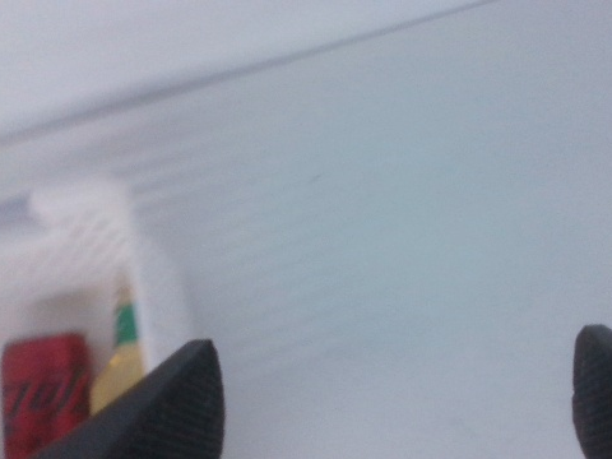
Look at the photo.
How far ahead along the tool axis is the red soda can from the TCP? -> 24.5 centimetres.
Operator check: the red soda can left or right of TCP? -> Left.
